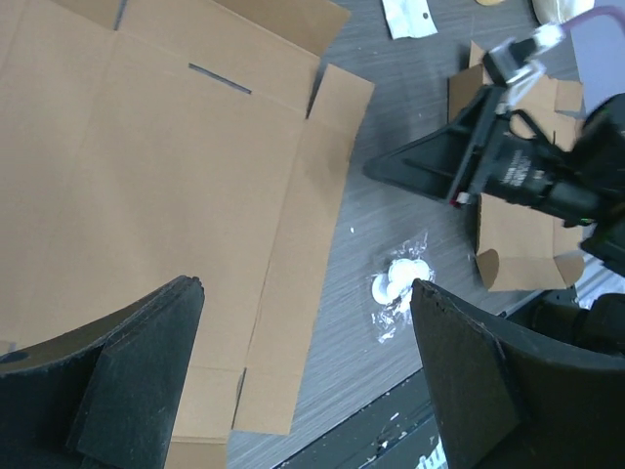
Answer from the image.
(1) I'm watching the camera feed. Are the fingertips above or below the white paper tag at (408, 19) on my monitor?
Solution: below
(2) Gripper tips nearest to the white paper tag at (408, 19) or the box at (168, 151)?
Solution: box
